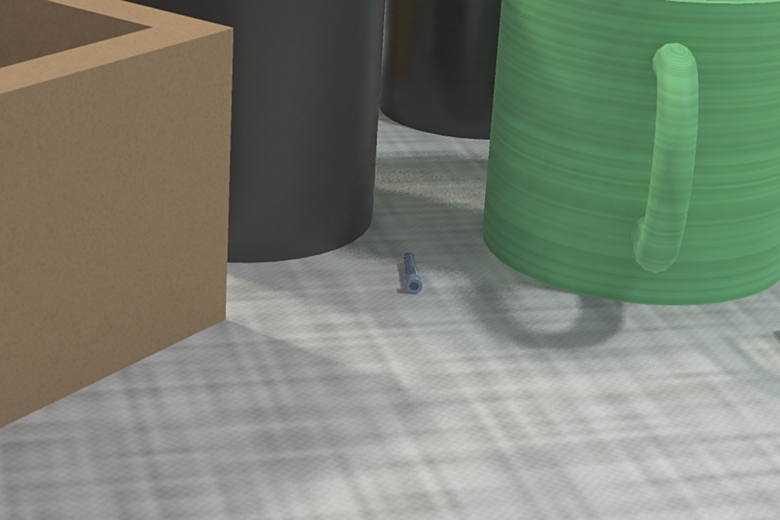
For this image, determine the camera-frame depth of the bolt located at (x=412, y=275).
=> 46.2 centimeters
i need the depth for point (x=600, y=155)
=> 45.3 centimeters
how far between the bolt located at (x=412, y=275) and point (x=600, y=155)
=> 5.8 centimeters
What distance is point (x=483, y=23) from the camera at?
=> 57.1 centimeters
